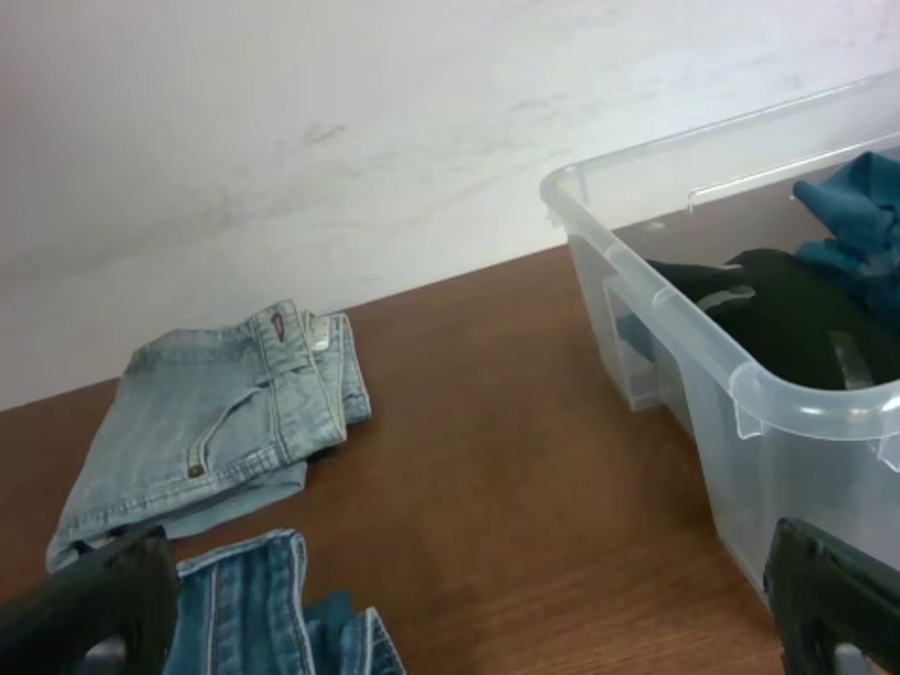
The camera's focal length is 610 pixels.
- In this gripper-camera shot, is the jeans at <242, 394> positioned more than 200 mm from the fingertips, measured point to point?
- Yes.
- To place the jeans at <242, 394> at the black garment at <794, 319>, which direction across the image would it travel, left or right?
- Right.
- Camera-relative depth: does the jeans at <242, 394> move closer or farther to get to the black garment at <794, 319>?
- Closer.
